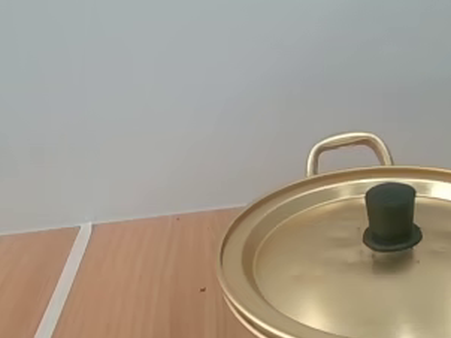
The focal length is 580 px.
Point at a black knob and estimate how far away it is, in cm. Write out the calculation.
Position in the image: (392, 216)
Endpoints: (392, 183), (392, 252)
Apparent size = 252 − 183 = 69 px
True size ≈ 3.2 cm
Distance = focal length × true size / apparent size = 580 × 3.2 / 69 = 26.9 cm
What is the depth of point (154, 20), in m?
0.420
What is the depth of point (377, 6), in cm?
41.6
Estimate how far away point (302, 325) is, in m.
0.245
